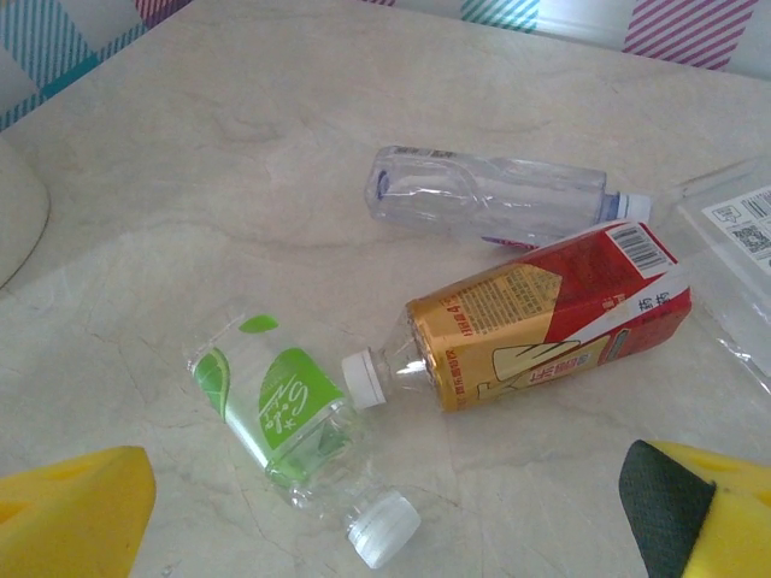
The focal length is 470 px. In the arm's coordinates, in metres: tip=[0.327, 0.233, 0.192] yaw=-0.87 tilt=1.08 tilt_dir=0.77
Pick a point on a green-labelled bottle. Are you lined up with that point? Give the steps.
Green-labelled bottle: pixel (283, 416)
Where the gripper would land if lowered straight down: (432, 563)
Offset right in the image ≈ -0.066 m
Offset up in the image ≈ 0.060 m
Image right, in the arm's axes = (cos(yaw), sin(yaw)) = (cos(-0.87), sin(-0.87)) = (0.645, -0.764)
Image up, in the arm's axes = (-sin(yaw), cos(yaw)) = (0.764, 0.645)
Move = offset right · image right + offset up · image up = -0.066 · (0.645, -0.764) + 0.060 · (0.764, 0.645) = (0.003, 0.089) m
Target = tip + move = (0.327, 0.233) + (0.003, 0.089) = (0.330, 0.322) m
Length of the move = √(0.003² + 0.089²) = 0.089 m
Lined up (within 0.02 m)? 0.089 ≥ 0.02, so no
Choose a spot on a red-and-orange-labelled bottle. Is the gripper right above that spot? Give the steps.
Red-and-orange-labelled bottle: pixel (548, 319)
Where the gripper would land if lowered straight down: (432, 563)
Offset right in the image ≈ 0.067 m
Offset up in the image ≈ 0.098 m
Image right, in the arm's axes = (cos(yaw), sin(yaw)) = (cos(-0.87), sin(-0.87)) = (0.645, -0.764)
Image up, in the arm's axes = (-sin(yaw), cos(yaw)) = (0.764, 0.645)
Move = offset right · image right + offset up · image up = 0.067 · (0.645, -0.764) + 0.098 · (0.764, 0.645) = (0.118, 0.012) m
Target = tip + move = (0.327, 0.233) + (0.118, 0.012) = (0.445, 0.245) m
Length of the move = √(0.118² + 0.012²) = 0.119 m
Lined up (within 0.02 m)? 0.119 ≥ 0.02, so no
